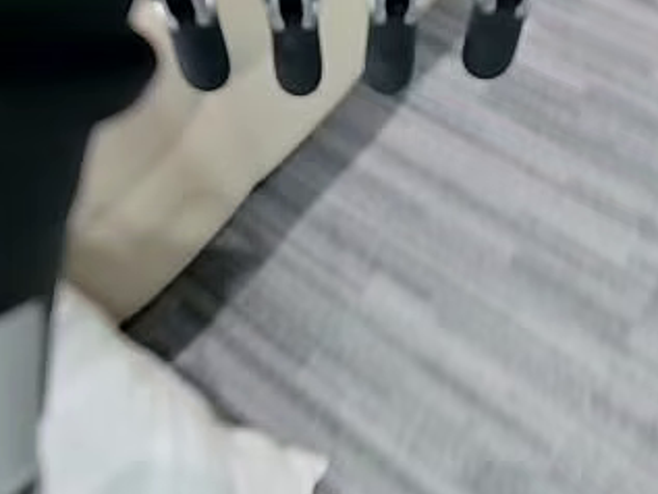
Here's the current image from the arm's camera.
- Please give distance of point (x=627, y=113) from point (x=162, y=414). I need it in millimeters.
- I'd say 588 millimeters.
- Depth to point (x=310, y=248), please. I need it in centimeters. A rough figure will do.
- I'd say 71 centimeters.
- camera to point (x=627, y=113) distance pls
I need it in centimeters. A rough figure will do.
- Its depth is about 72 centimeters.
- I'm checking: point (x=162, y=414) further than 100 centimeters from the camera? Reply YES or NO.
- NO
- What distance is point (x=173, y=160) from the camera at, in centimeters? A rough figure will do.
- 54 centimeters, roughly.
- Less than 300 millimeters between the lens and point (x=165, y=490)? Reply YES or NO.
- NO
